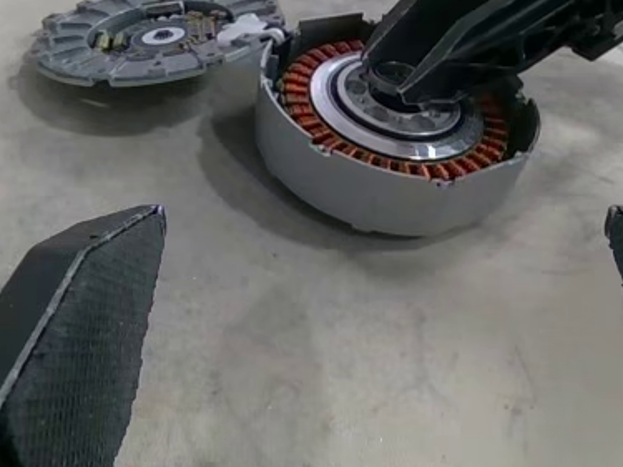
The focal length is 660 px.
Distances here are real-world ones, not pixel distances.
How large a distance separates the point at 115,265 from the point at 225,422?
0.080m

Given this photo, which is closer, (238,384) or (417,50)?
(238,384)

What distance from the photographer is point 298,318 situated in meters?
0.176

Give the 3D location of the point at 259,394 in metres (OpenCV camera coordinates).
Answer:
(-0.012, 0.038, 0.160)

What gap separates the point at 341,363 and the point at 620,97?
0.199 metres

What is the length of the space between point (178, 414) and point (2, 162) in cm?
9.8

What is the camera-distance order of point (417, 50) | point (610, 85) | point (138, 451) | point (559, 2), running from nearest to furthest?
point (138, 451) < point (559, 2) < point (417, 50) < point (610, 85)

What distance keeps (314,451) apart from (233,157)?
0.100 metres

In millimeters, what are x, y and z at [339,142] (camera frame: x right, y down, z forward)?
(9, -28, 195)

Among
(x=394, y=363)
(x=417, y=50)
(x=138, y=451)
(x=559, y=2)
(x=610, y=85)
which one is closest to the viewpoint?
(x=138, y=451)

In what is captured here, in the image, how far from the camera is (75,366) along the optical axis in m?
0.072

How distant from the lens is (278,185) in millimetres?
209

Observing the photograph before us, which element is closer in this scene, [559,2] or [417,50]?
[559,2]

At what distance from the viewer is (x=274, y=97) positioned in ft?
0.688

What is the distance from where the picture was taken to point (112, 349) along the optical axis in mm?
83

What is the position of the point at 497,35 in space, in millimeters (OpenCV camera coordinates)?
(57, -60, 193)

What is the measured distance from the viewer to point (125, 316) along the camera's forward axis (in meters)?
0.088

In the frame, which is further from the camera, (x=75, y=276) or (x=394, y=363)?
(x=394, y=363)

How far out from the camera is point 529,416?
16.7 centimetres

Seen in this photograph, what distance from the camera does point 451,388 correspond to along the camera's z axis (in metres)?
0.169

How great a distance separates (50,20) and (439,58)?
142mm

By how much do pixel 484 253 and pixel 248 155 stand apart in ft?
0.269

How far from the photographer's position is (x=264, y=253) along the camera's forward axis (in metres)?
0.190
